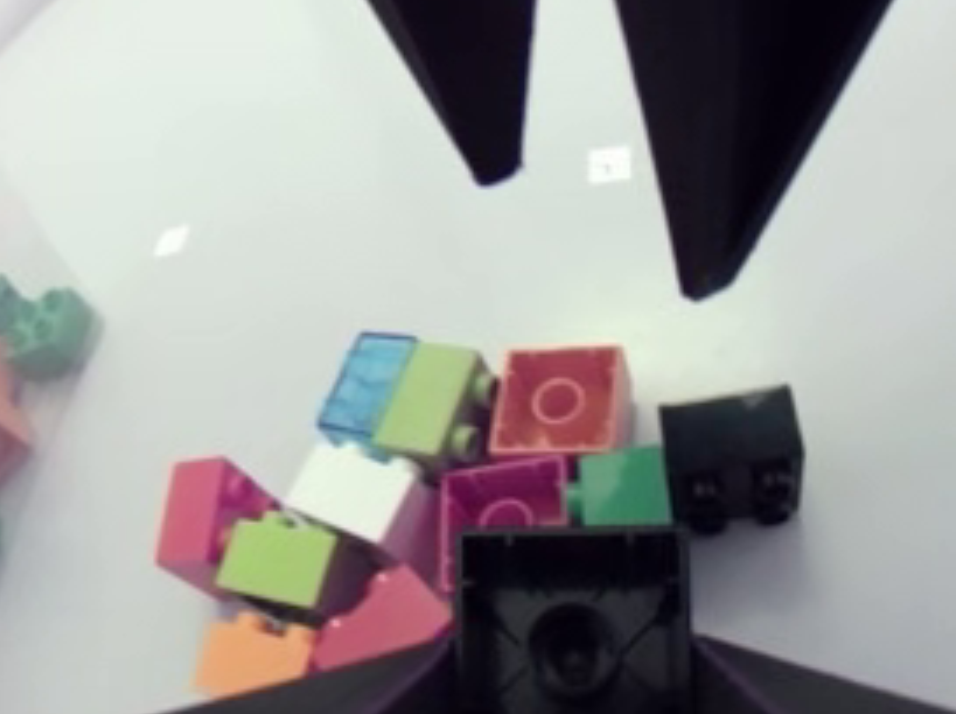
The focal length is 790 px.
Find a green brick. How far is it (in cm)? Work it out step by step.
Pixel: (621, 491)
Endpoints: (576, 486), (667, 486)
Apparent size = 667 - 576 = 91 px
True size ~ 2.0 cm
Depth = focal length * true size / apparent size = 790 * 2.0 / 91 = 17.4 cm
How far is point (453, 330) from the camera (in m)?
0.249
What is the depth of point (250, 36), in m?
0.401
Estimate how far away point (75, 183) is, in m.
0.373
